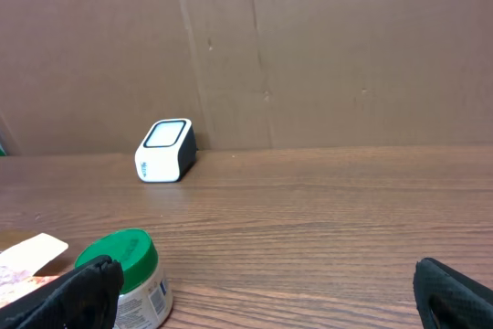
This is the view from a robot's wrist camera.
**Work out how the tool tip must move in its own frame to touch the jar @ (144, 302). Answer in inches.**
left: 4.5 in, down: 5.9 in, forward: 4.5 in

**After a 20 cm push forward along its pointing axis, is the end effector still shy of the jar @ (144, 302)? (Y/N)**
N

